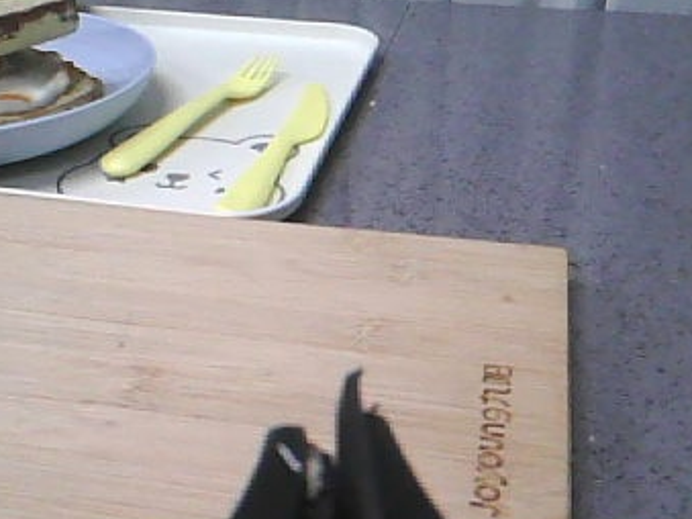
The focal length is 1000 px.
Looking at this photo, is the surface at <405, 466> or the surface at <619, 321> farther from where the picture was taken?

The surface at <619, 321>

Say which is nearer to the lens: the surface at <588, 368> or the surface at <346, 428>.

The surface at <346, 428>

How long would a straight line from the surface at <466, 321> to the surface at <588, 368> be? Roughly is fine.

Approx. 0.05 m

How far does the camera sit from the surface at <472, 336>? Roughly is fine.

Approx. 0.37 m

